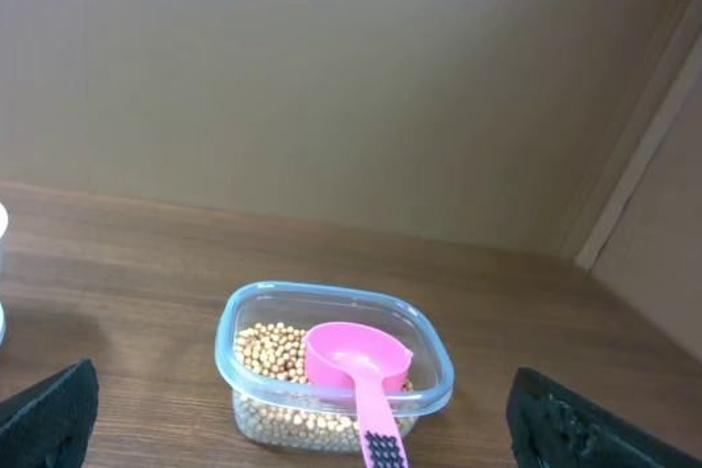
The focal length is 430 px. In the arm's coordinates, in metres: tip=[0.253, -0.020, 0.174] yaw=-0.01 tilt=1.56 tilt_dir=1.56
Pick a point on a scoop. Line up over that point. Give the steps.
Scoop: pixel (356, 355)
Where the gripper would land: below the image
Offset right in the image ≈ 0.065 m
Offset up in the image ≈ 0.183 m
Image right, in the arm's axes = (cos(yaw), sin(yaw)) = (cos(-0.01), sin(-0.01)) = (1.000, -0.010)
Image up, in the arm's axes = (-sin(yaw), cos(yaw)) = (0.010, 1.000)
Move = offset right · image right + offset up · image up = 0.065 · (1.000, -0.010) + 0.183 · (0.010, 1.000) = (0.067, 0.182) m
Goal = tip + move = (0.253, -0.020) + (0.067, 0.182) = (0.320, 0.162) m
Distance to move = √(0.067² + 0.182²) = 0.194 m
Lined up before the move (within 0.02 m)? 0.194 ≥ 0.02, so no
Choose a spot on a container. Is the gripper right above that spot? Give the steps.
Container: pixel (277, 404)
Where the gripper would land: below the image
Offset right in the image ≈ 0.007 m
Offset up in the image ≈ 0.110 m
Image right, in the arm's axes = (cos(yaw), sin(yaw)) = (cos(-0.01), sin(-0.01)) = (1.000, -0.010)
Image up, in the arm's axes = (-sin(yaw), cos(yaw)) = (0.010, 1.000)
Move = offset right · image right + offset up · image up = 0.007 · (1.000, -0.010) + 0.110 · (0.010, 1.000) = (0.008, 0.110) m
Goal = tip + move = (0.253, -0.020) + (0.008, 0.110) = (0.261, 0.090) m
Distance to move = √(0.008² + 0.110²) = 0.110 m
Lined up (within 0.02 m)? 0.110 ≥ 0.02, so no
